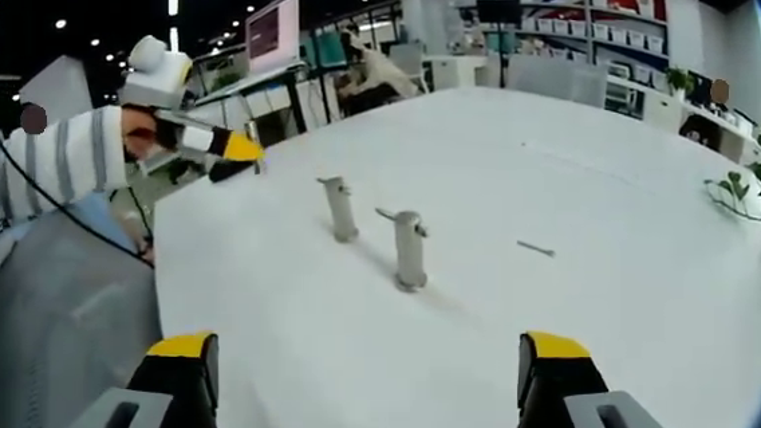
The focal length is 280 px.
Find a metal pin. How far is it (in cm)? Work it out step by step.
Pixel: (338, 193)
Edges: (331, 177), (350, 241)
Apparent size = √((350 − 331)² + (241 − 177)²) = 67 px
Actual size ≈ 6.9 cm
Depth = focal length × actual size / apparent size = 280 × 6.9 / 67 = 28.8 cm
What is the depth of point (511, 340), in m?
0.163
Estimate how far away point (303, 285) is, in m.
0.248
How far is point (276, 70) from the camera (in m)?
0.690
